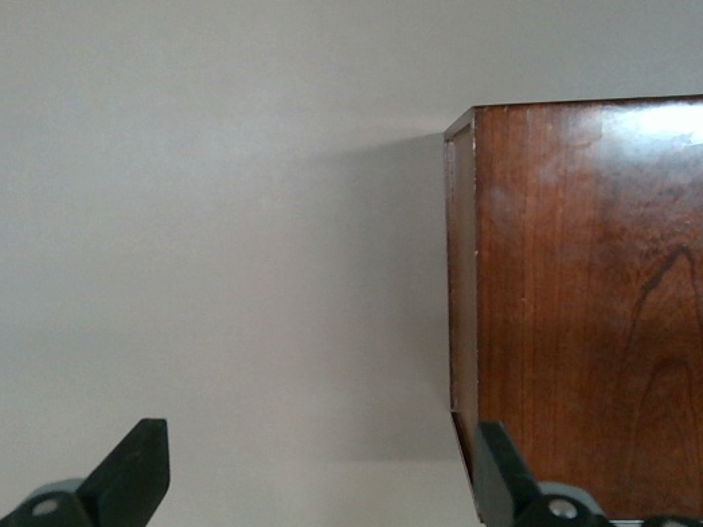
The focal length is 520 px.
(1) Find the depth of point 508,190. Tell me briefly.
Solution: 398 millimeters.
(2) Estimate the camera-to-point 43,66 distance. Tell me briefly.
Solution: Point 43,66 sits about 623 millimeters away.
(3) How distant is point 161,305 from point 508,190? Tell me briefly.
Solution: Around 456 millimeters.
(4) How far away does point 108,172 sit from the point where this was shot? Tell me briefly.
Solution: I'd estimate 637 millimeters.
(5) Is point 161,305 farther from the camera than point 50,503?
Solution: Yes.
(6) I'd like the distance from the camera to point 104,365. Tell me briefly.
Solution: 675 millimeters, roughly.
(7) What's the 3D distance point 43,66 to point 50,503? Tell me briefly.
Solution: Approximately 671 millimeters.
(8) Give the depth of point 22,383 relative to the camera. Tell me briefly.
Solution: Maybe 687 millimeters.
